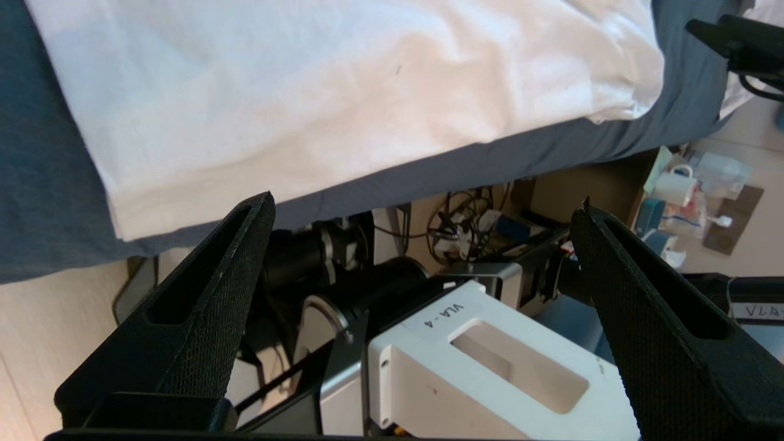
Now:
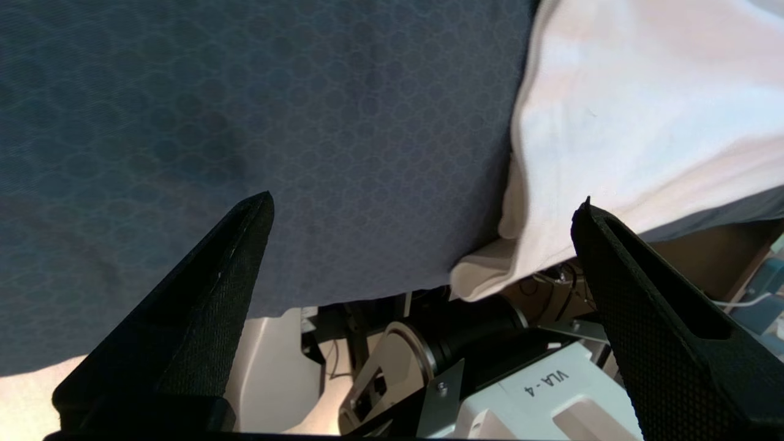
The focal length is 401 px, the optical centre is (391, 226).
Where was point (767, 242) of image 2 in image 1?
[640, 185]
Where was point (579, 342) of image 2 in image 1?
[474, 279]
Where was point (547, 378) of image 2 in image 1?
[445, 312]
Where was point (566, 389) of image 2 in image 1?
[462, 316]
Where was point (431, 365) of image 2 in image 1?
[343, 325]
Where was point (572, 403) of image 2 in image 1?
[467, 327]
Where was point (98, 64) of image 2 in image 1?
out of view
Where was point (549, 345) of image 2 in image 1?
[444, 285]
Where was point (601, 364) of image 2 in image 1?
[498, 297]
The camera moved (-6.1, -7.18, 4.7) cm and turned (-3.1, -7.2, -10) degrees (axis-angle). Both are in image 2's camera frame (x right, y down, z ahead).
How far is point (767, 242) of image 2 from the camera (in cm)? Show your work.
In image 1: (640, 185)
Lens distortion: small
Without the rotation = (640, 185) rotated by (3.1, 7.2, 10) degrees = (723, 211)
Parallax in x = 723 - 767 = -44 px
Pixels from centre = 723 - 391 = 332 px
Depth = (focal length * move right - pixels from centre * move ahead) / parallax = (401 * (-6.1) - 332 * 4.7) / (-44) = (-2446.1 - 1560.4) / (-44) = -4006.5 / (-44) = 91.1 cm
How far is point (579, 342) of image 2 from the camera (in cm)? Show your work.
In image 1: (474, 279)
Lens distortion: small
Without the rotation = (474, 279) rotated by (3.1, 7.2, 10) degrees = (518, 277)
Parallax in y = 277 - 342 = -65 px
Pixels from centre = 277 - 226 = 51 px
Depth = (focal length * move down - pixels from centre * move ahead) / parallax = (401 * (-7.18) - 51 * 4.7) / (-65) = (-2879.18 - 239.7) / (-65) = -3118.88 / (-65) = 48.0 cm
